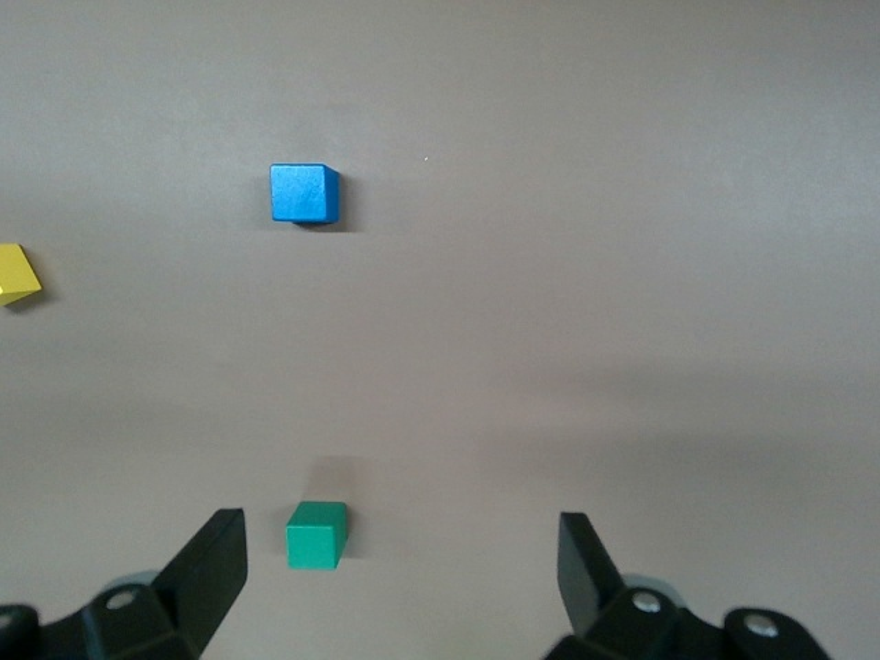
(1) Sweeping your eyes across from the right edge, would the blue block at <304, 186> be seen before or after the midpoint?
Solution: after
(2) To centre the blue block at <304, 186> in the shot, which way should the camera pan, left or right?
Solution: left
